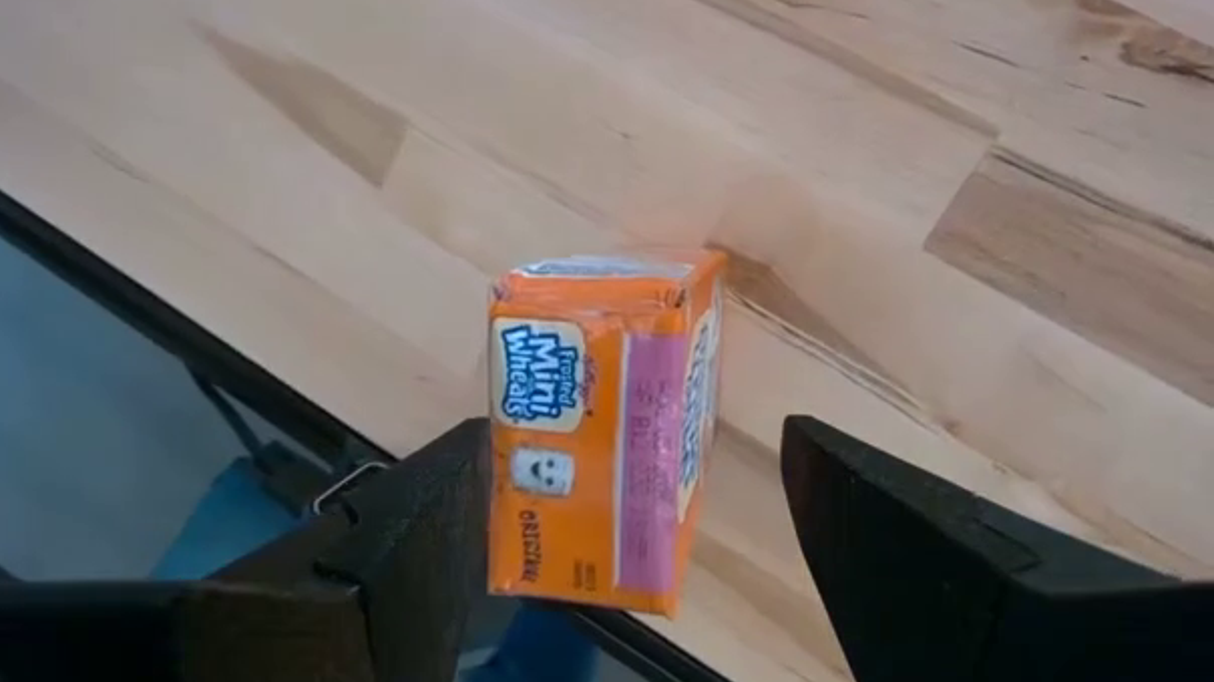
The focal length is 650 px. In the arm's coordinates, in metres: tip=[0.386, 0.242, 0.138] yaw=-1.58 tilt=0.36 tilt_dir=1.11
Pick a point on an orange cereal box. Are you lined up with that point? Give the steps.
Orange cereal box: pixel (603, 431)
Where the gripper would land: (669, 407)
Error right in the picture ≈ -0.012 m
Error up in the picture ≈ -0.005 m
Picture right, in the arm's axes = (cos(yaw), sin(yaw)) = (cos(-1.58), sin(-1.58)) = (-0.009, -1.000)
Picture up, in the arm's axes = (-sin(yaw), cos(yaw)) = (1.000, -0.009)
Move = error right · picture right + error up · picture up = -0.012 · (-0.009, -1.000) + (-0.005) · (1.000, -0.009) = (-0.005, 0.012) m
New position = tip + move = (0.386, 0.242) + (-0.005, 0.012) = (0.381, 0.254) m
Distance to move = √((-0.005)² + 0.012²) = 0.013 m
Lined up (within 0.02 m)? 0.013 < 0.02, so yes
